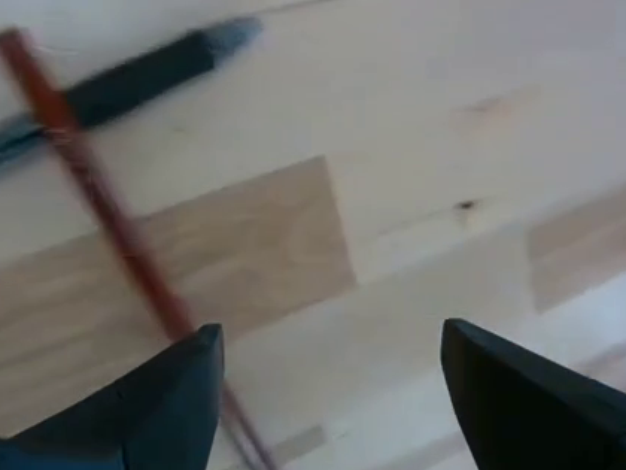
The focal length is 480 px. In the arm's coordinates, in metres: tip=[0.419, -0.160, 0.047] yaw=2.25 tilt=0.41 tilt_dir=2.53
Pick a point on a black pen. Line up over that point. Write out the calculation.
Black pen: pixel (127, 76)
Going straight down, the gripper lands at: (253, 280)
Error right in the image ≈ -0.036 m
Error up in the image ≈ 0.061 m
Image right, in the arm's axes = (cos(yaw), sin(yaw)) = (cos(2.25), sin(2.25)) = (-0.628, 0.778)
Image up, in the arm's axes = (-sin(yaw), cos(yaw)) = (-0.778, -0.628)
Move = error right × image right + error up × image up = -0.036 × (-0.628, 0.778) + 0.061 × (-0.778, -0.628) = (-0.025, -0.066) m
New position = tip + move = (0.419, -0.160) + (-0.025, -0.066) = (0.394, -0.226) m
Distance to move = √((-0.025)² + (-0.066)²) = 0.071 m
Lined up to begin with (within 0.02 m)? 0.071 ≥ 0.02, so no
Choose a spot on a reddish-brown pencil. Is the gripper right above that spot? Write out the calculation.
Reddish-brown pencil: pixel (103, 223)
Going straight down, the gripper lands at: (253, 280)
Error right in the image ≈ -0.045 m
Error up in the image ≈ 0.022 m
Image right, in the arm's axes = (cos(yaw), sin(yaw)) = (cos(2.25), sin(2.25)) = (-0.628, 0.778)
Image up, in the arm's axes = (-sin(yaw), cos(yaw)) = (-0.778, -0.628)
Move = error right × image right + error up × image up = -0.045 × (-0.628, 0.778) + 0.022 × (-0.778, -0.628) = (0.011, -0.049) m
New position = tip + move = (0.419, -0.160) + (0.011, -0.049) = (0.430, -0.209) m
Distance to move = √(0.011² + (-0.049)²) = 0.050 m
Lined up (within 0.02 m)? 0.050 ≥ 0.02, so no
